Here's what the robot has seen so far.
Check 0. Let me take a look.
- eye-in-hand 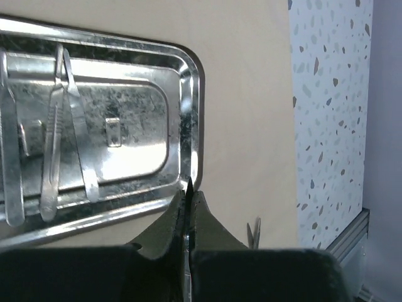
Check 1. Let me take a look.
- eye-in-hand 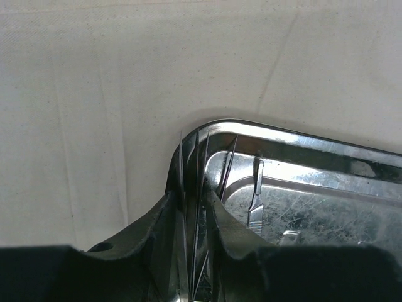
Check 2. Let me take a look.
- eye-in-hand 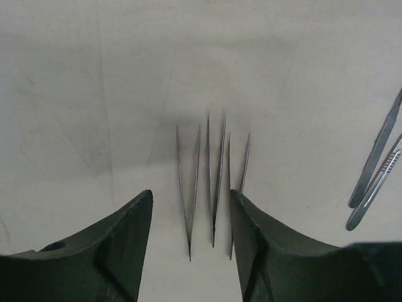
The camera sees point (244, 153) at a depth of 8.0 inches.
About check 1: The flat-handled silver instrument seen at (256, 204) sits 6.4 inches from the camera.
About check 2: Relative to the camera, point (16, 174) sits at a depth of 7.5 inches.
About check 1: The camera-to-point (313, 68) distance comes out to 5.6 inches.
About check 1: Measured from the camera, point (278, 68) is 5.6 inches away.
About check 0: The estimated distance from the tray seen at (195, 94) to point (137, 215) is 5.5 inches.
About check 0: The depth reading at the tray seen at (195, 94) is 10.3 inches.
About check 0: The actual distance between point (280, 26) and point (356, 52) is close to 9.6 inches.
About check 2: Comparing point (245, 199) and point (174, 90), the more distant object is point (174, 90).
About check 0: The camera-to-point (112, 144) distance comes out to 8.6 inches.
